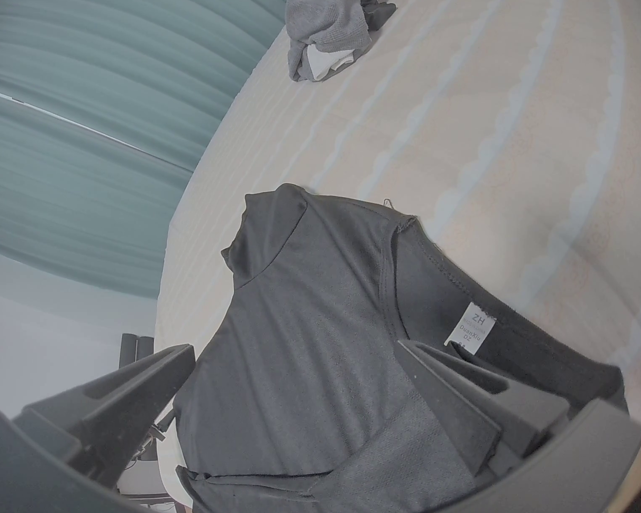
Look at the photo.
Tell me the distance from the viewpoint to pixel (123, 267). Approx. 1.632 m.
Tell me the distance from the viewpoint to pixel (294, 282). Approx. 0.245 m.
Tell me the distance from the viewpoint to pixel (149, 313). Approx. 1.979 m.
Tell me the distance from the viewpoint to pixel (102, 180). Approx. 1.054 m.
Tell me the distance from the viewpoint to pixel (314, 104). Approx. 0.320 m.
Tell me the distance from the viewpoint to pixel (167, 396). Approx. 0.063 m.
